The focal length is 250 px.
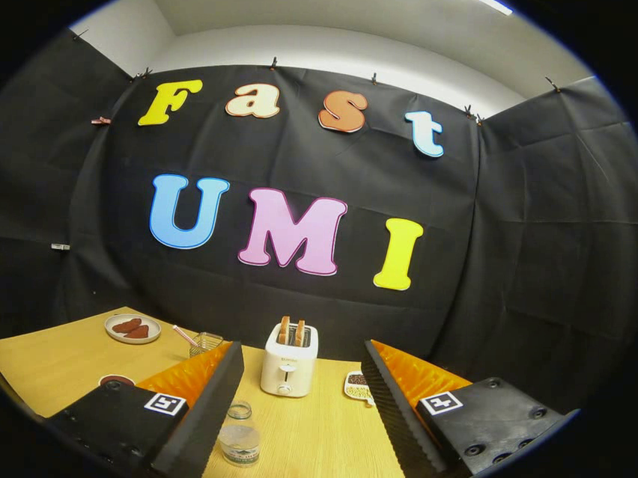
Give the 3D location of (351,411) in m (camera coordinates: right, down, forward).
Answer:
(0.084, 0.464, 0.434)

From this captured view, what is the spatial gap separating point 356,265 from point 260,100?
0.865 m

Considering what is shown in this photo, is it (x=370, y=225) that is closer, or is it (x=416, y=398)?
(x=416, y=398)

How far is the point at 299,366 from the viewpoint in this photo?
0.458 m

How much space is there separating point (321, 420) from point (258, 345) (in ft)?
1.531

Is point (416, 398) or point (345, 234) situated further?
point (345, 234)

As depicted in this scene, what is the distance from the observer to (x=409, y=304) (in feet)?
2.732

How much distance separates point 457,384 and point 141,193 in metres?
1.118

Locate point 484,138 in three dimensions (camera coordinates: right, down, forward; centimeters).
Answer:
(81.2, -56.3, 89.7)

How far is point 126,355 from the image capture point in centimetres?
45.3

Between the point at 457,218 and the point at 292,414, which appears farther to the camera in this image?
the point at 457,218

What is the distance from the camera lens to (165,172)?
81.9 cm

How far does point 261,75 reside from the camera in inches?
34.39

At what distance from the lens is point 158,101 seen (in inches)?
32.89

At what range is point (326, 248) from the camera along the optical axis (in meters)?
0.823

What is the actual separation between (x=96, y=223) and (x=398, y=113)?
1477mm

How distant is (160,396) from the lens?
0.195 ft
